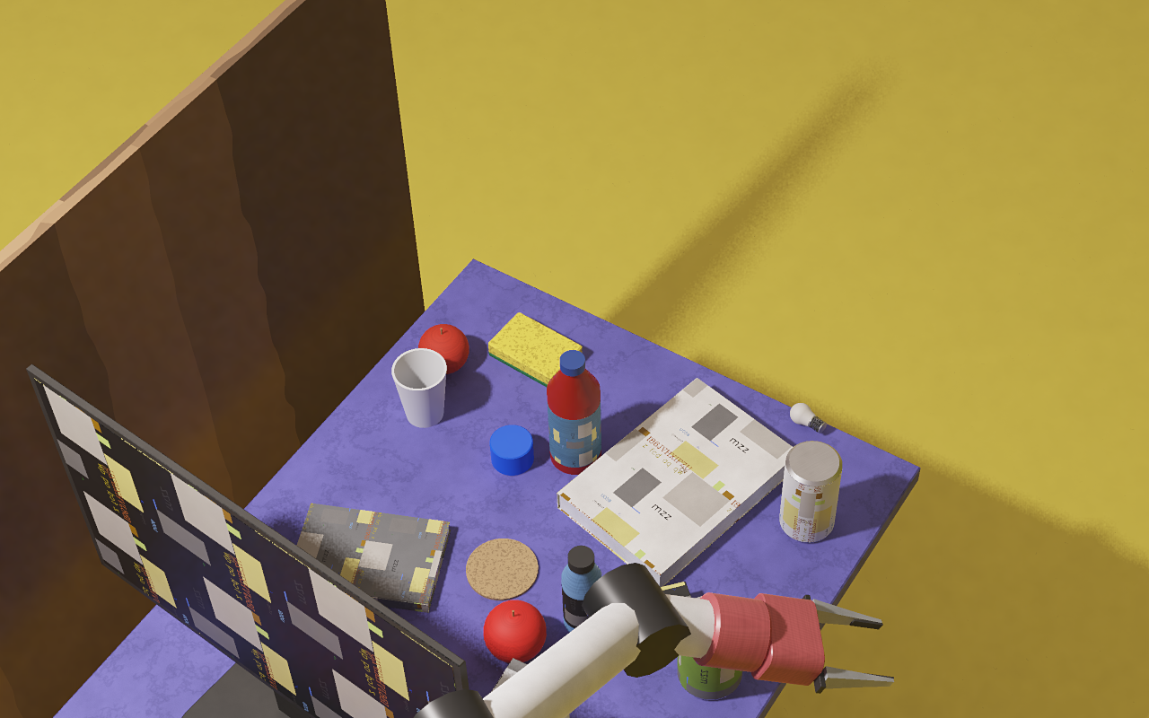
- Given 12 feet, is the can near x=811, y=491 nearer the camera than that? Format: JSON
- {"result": true}
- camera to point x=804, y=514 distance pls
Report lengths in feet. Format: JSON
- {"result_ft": 7.2}
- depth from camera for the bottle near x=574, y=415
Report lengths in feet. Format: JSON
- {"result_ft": 7.3}
